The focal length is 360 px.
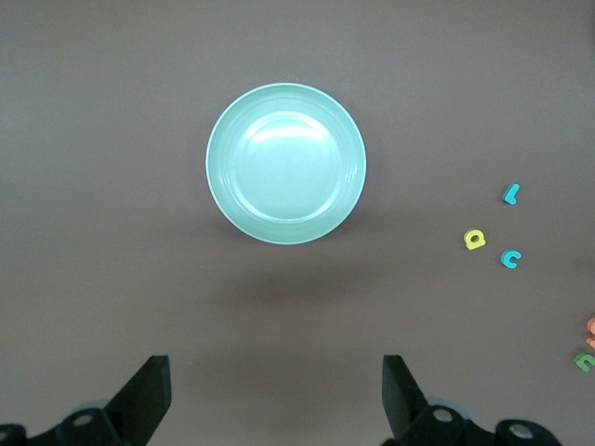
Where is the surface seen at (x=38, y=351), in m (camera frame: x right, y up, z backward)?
(-0.383, -0.183, -0.523)

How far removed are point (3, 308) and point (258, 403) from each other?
392 millimetres

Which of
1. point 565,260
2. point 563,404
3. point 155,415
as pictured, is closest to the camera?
point 155,415

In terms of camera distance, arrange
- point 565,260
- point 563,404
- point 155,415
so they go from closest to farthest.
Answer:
1. point 155,415
2. point 565,260
3. point 563,404

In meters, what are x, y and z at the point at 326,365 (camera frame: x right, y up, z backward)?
(0.039, -0.203, -0.525)

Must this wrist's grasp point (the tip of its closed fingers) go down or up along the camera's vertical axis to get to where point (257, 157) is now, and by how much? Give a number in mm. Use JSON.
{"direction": "up", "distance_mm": 152}

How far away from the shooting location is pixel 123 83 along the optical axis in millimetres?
451

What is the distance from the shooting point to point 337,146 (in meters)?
0.458

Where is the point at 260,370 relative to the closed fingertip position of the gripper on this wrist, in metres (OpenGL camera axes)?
(-0.048, -0.148, -0.363)

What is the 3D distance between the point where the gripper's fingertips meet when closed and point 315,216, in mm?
316

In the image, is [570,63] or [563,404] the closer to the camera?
[570,63]

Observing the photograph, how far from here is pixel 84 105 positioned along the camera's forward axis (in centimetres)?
45.6

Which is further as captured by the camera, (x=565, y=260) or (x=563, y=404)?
(x=563, y=404)

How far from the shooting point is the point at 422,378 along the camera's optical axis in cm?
52.9

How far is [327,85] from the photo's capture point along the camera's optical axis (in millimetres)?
451

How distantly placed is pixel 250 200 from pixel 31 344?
15.35 inches

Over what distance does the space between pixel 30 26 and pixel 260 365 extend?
53.2 centimetres

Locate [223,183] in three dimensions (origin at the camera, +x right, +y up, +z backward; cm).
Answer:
(-9.8, 5.5, -45.8)

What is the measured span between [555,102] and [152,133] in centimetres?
51.6

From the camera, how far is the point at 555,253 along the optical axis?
493mm

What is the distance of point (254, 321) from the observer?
512mm

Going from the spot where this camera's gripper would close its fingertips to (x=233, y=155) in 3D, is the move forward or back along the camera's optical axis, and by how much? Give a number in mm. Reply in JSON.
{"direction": "forward", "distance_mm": 295}

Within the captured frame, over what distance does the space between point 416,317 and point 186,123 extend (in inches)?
16.10

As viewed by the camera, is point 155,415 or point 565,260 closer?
point 155,415

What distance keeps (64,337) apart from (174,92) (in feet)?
1.260

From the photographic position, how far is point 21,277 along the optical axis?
0.501 meters

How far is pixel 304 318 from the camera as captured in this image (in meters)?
0.511
